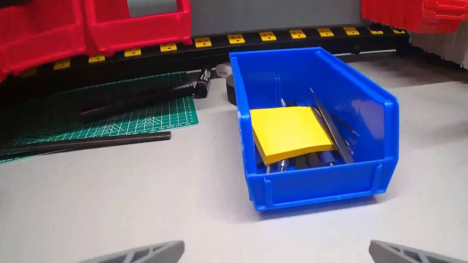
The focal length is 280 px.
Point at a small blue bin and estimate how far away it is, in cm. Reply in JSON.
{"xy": [269, 77], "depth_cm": 32.3}
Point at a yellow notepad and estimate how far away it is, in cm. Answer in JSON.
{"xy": [285, 131], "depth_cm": 25.5}
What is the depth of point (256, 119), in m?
0.269
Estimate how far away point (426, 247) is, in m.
0.175
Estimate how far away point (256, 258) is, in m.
0.173
